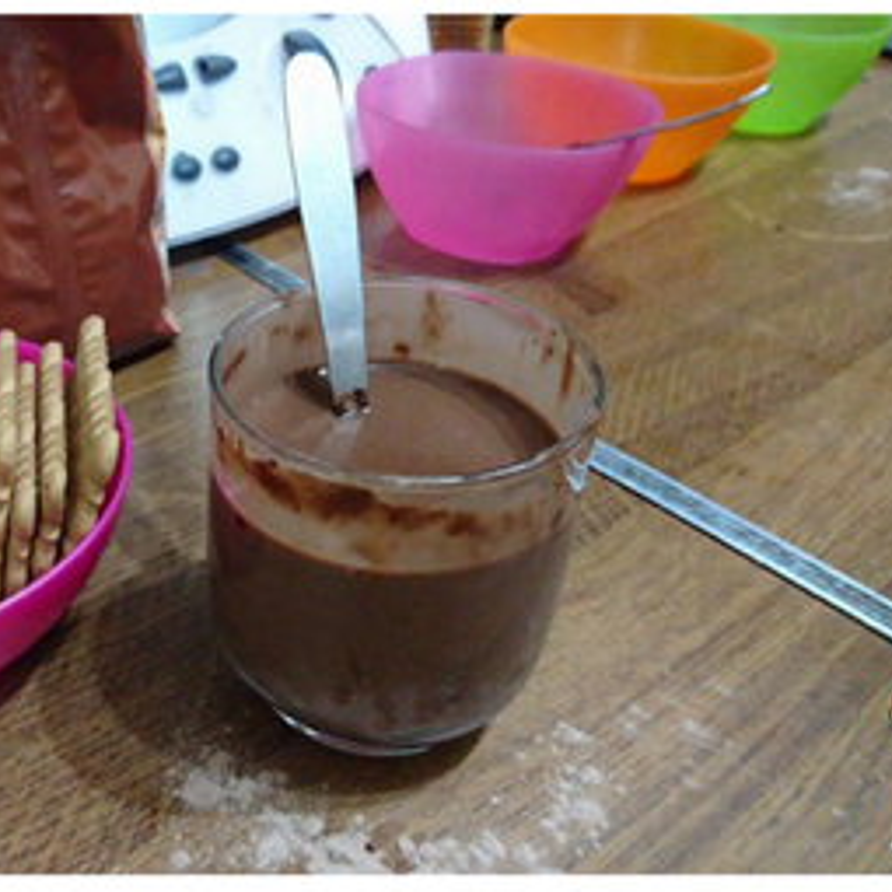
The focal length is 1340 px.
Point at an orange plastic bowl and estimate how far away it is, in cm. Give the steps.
Location: (655, 68)
Opposite edges: (512, 19), (739, 96)
Size in the image = √((739 − 512)² + (96 − 19)²) = 240 px
Actual size ≈ 10.8 cm
Depth = focal length × actual size ÷ size in the image = 1340 × 10.8 ÷ 240 = 60.3 cm
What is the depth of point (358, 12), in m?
0.540
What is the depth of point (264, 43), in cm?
51.8
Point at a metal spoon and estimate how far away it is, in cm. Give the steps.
Location: (327, 211)
Opposite edges: (302, 33), (355, 411)
Size in the image = √((355 − 302)² + (411 − 33)²) = 382 px
Actual size ≈ 8.6 cm
Depth = focal length × actual size ÷ size in the image = 1340 × 8.6 ÷ 382 = 30.2 cm
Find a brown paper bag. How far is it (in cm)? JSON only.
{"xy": [5, 169], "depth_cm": 39.6}
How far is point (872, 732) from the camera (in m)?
0.320
